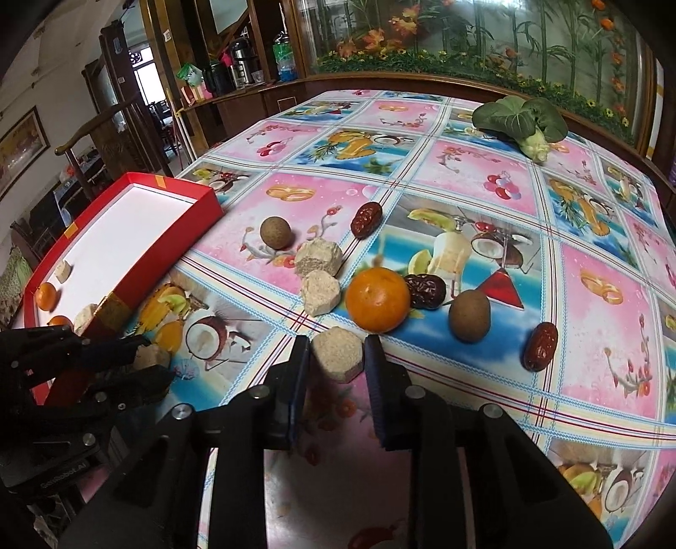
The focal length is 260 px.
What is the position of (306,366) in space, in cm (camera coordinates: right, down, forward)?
(-1.2, 3.7, 10.6)

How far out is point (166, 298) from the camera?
172 millimetres

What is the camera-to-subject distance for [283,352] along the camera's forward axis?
0.135 m

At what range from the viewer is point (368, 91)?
45.2 centimetres

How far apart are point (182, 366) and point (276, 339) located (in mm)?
65

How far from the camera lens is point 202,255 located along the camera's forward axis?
19.9 cm

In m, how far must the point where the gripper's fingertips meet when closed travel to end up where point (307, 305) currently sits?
0.030

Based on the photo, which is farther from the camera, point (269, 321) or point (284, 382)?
point (269, 321)

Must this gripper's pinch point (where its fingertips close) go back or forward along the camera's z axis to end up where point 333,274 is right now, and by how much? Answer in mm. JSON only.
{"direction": "forward", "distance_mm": 25}

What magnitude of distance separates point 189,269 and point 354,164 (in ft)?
0.630

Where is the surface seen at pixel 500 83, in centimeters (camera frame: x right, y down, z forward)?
(72.4, -85.1, 71.5)

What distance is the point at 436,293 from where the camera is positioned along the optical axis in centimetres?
12.8

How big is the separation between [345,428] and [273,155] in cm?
31.8

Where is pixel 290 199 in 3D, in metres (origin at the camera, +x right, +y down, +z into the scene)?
(-0.040, -0.073, 0.229)

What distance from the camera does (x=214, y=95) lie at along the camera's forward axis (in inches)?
48.60

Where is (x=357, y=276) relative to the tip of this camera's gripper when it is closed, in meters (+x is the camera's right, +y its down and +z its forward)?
(0.010, -0.037, 0.002)

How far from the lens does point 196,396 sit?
12.1cm

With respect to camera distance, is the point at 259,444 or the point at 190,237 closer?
the point at 259,444

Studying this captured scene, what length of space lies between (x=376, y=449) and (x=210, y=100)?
1.896m

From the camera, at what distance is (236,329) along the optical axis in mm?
148

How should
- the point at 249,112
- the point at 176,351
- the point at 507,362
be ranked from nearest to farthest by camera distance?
1. the point at 507,362
2. the point at 176,351
3. the point at 249,112

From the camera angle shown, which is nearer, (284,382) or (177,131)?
(284,382)

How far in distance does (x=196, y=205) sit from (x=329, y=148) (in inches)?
7.13

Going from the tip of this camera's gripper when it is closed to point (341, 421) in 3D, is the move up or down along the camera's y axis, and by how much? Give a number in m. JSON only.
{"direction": "down", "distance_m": 0.030}

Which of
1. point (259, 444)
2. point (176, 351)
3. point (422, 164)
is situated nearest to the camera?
point (259, 444)

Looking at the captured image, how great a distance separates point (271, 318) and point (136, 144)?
3.953m

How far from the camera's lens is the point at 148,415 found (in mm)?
112
